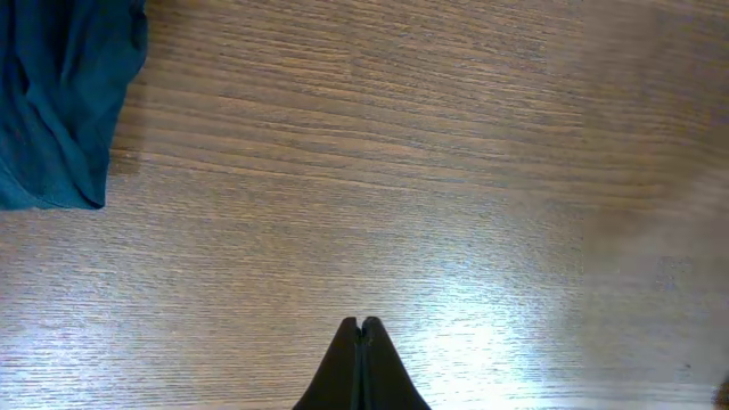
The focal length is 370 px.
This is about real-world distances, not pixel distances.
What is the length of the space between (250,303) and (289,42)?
5.30 inches

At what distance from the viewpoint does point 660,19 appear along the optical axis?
18.8 cm

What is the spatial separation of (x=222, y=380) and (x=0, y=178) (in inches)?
5.74

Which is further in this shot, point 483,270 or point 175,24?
point 483,270

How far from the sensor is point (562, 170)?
206 mm

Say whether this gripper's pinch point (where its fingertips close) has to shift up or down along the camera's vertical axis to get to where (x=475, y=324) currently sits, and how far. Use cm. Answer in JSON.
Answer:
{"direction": "down", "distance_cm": 4.0}

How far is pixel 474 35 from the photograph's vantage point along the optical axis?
177 millimetres

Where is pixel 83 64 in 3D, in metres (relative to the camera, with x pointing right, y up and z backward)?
(-0.098, 0.049, -0.127)

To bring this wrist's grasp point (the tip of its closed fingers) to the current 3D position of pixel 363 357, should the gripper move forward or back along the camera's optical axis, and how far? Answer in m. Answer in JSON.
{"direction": "back", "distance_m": 0.024}

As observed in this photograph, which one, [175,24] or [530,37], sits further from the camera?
[530,37]

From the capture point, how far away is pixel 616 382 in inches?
10.43

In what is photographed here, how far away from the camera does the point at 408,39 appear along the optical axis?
173 mm

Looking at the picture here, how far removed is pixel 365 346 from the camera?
0.075 meters

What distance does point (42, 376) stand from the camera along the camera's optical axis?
19.5cm

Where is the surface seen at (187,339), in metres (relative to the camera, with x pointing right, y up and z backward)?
(-0.098, -0.074, -0.202)

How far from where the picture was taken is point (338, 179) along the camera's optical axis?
18.8 centimetres

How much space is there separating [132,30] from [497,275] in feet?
0.687

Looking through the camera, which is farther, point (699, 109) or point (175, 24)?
point (699, 109)

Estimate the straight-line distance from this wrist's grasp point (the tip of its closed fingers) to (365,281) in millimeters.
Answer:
113

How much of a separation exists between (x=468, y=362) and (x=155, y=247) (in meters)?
0.197

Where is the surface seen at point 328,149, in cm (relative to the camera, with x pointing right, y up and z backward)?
(-1.9, 2.8, -18.3)

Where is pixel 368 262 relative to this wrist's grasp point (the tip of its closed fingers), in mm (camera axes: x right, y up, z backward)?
(2, 2, -109)

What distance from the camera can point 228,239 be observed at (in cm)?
18.8

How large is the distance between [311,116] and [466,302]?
141 mm

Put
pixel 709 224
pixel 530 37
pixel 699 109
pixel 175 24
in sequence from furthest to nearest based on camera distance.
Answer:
pixel 709 224 > pixel 699 109 > pixel 530 37 > pixel 175 24

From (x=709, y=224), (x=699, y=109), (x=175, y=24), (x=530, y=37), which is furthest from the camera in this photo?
(x=709, y=224)

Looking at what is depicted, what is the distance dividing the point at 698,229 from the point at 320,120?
0.812ft
